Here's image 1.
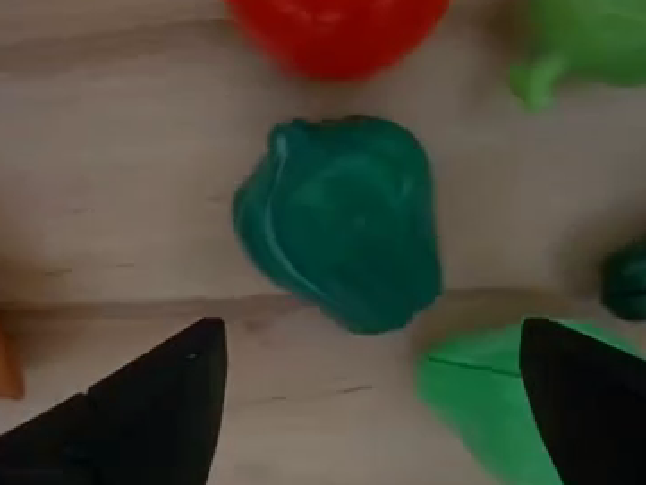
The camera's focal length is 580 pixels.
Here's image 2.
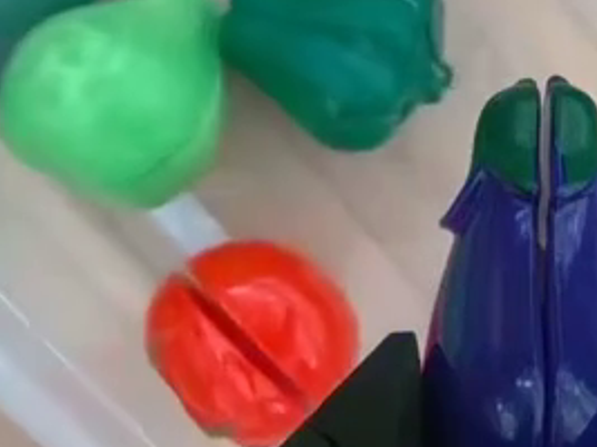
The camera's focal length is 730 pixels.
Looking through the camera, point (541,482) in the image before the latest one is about 5.4 inches away.
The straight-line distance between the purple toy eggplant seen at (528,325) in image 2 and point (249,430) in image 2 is 4.2 inches.
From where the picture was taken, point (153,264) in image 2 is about 9.0 inches away.
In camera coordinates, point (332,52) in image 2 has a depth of 7.0 inches.
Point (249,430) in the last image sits 7.3 inches from the camera.
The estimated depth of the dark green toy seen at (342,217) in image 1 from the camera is 5.0 inches.
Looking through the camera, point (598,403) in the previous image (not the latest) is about 3.2 inches away.
